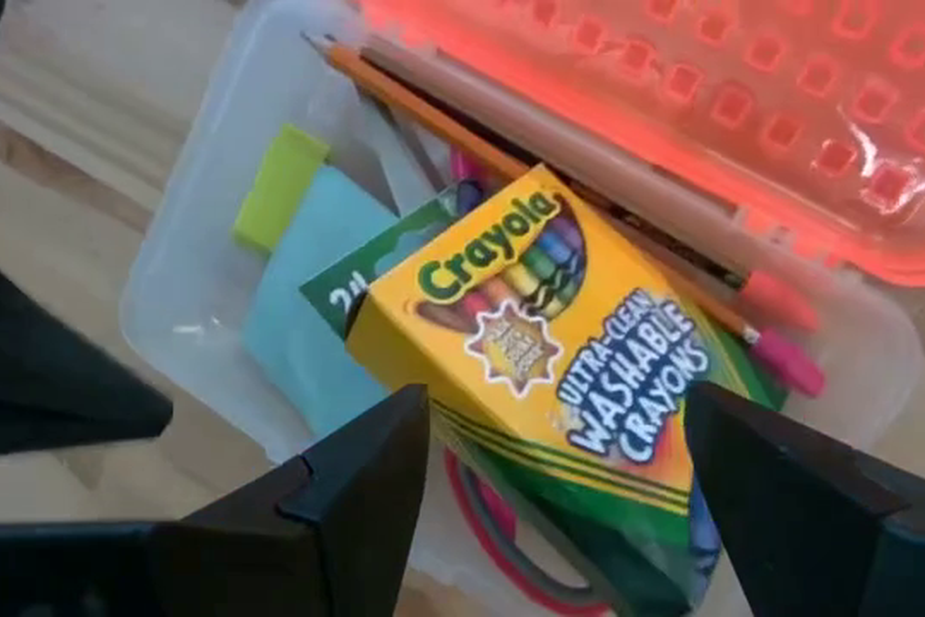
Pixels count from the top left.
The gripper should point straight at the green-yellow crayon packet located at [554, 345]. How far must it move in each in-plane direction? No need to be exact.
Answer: 1 mm left, 4 mm up
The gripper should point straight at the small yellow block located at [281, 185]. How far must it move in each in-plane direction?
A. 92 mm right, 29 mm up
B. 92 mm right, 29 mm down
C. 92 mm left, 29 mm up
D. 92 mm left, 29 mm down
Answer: C
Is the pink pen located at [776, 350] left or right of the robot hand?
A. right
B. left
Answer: A
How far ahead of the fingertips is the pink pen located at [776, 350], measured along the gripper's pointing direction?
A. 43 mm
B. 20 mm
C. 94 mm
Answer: A
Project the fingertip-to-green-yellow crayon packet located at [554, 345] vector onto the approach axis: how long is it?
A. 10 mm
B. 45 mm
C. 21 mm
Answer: C
